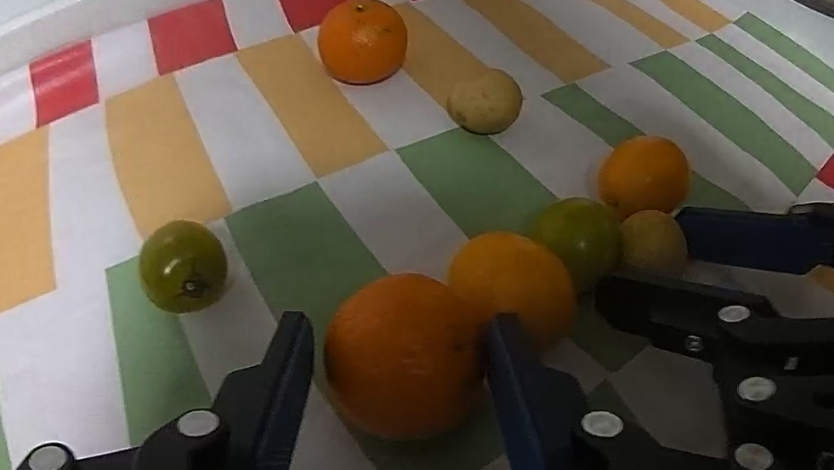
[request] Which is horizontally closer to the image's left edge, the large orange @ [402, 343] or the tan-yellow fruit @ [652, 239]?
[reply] The large orange
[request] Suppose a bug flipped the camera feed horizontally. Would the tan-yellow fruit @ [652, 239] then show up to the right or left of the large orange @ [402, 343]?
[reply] Left
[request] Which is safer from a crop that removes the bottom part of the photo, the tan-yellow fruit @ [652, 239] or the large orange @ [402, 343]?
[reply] The tan-yellow fruit
